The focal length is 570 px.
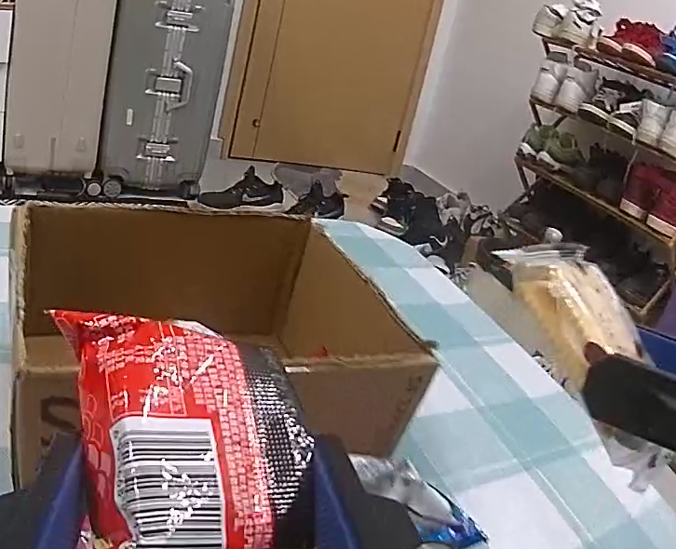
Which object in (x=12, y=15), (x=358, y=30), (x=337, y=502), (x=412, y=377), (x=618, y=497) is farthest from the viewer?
(x=358, y=30)

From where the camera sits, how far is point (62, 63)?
1.936 metres

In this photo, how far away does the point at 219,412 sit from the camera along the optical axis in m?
0.116

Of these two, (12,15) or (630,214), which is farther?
(630,214)

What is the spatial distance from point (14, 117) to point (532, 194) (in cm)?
251.7

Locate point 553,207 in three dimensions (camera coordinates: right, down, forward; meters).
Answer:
(1.139, -0.346, 2.846)

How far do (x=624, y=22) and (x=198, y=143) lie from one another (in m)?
2.154

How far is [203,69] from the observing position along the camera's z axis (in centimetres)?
219.4

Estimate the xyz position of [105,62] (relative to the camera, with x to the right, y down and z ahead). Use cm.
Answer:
(-87.5, -85.2, 202.5)

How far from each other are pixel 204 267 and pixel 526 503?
0.330m

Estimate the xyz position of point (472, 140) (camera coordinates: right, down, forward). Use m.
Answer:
(0.860, -0.819, 3.460)

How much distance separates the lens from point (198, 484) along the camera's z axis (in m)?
0.106

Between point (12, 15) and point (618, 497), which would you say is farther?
point (12, 15)

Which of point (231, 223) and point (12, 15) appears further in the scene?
point (12, 15)

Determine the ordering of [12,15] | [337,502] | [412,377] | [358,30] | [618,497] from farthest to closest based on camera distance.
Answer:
[358,30] → [12,15] → [618,497] → [412,377] → [337,502]

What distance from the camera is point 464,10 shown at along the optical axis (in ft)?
11.211

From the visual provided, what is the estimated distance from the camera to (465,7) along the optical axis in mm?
3404

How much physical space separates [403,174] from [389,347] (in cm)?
359.6

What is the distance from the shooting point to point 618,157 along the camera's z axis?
2.519 meters

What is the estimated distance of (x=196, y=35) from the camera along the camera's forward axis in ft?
6.912

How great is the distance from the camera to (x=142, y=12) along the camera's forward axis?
196.5 centimetres

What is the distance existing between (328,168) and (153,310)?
312.0cm

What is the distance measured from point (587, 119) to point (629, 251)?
0.647 meters
